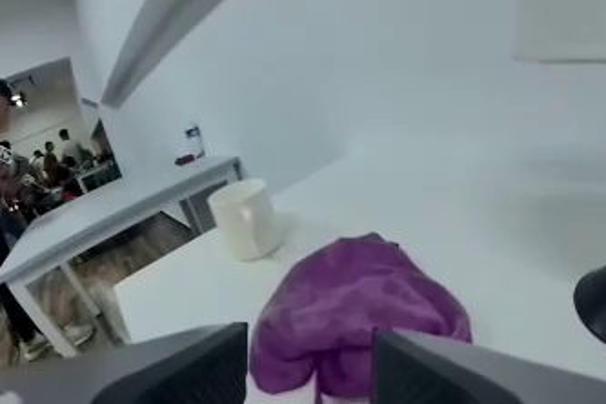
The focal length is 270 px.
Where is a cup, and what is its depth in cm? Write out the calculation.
Position in the image: (244, 217)
Endpoints: (222, 232), (273, 207)
Span in pixels = sqrt((273 - 222)**2 + (232 - 207)**2) = 57 px
Physical span ~ 7.4 cm
Distance = focal length * physical span / span in pixels = 270 * 7.4 / 57 = 35.1 cm
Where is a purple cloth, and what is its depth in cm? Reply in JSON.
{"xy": [350, 299], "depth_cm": 21.8}
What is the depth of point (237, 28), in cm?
78.8
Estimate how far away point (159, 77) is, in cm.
138.3
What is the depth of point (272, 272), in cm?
33.0
